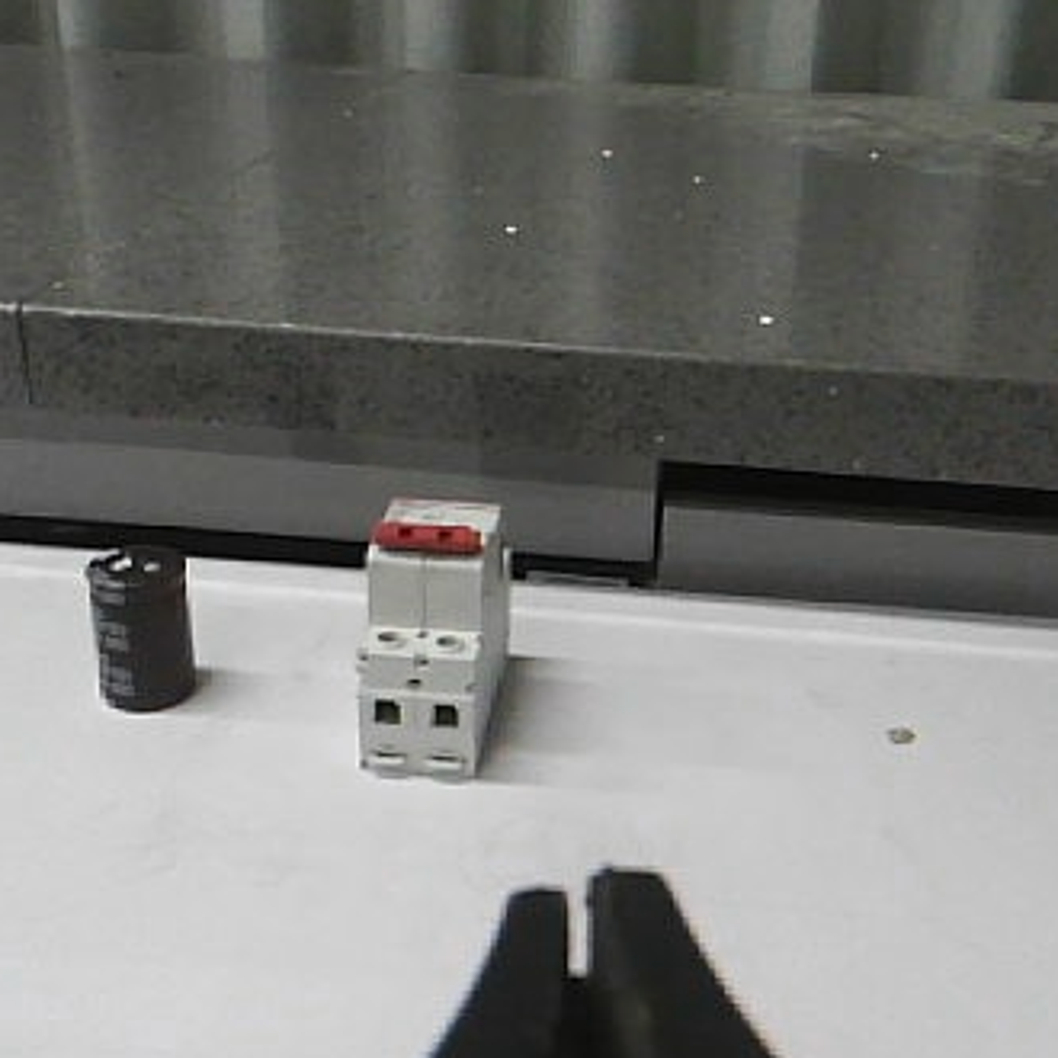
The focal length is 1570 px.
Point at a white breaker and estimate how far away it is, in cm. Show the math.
Position in the image: (434, 658)
Endpoints: (427, 773), (442, 504)
Apparent size = sqrt((442 - 427)^2 + (773 - 504)^2) = 269 px
True size ≈ 8.2 cm
Depth = focal length * true size / apparent size = 1570 * 8.2 / 269 = 47.9 cm
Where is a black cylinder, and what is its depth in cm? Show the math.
Position in the image: (142, 578)
Endpoints: (133, 546), (149, 709)
Apparent size = sqrt((149 - 133)^2 + (709 - 546)^2) = 164 px
True size ≈ 5.3 cm
Depth = focal length * true size / apparent size = 1570 * 5.3 / 164 = 50.7 cm
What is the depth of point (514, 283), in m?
0.61
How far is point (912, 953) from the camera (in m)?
0.41
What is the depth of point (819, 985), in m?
0.40
